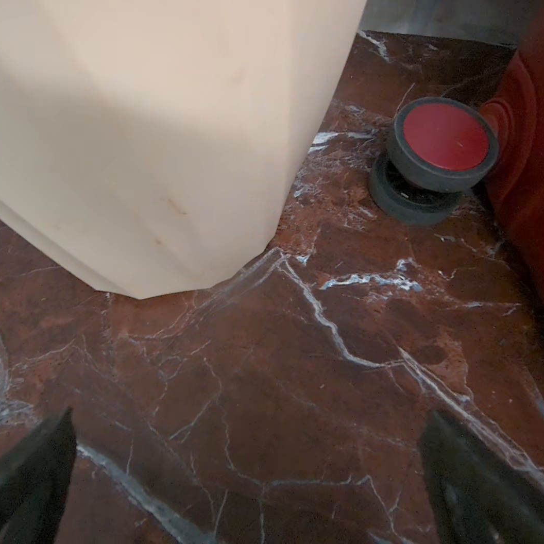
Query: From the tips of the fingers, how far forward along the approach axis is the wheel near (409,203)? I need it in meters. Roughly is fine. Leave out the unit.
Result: 0.13
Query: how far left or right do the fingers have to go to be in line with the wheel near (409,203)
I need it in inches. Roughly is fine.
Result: 4 to the right
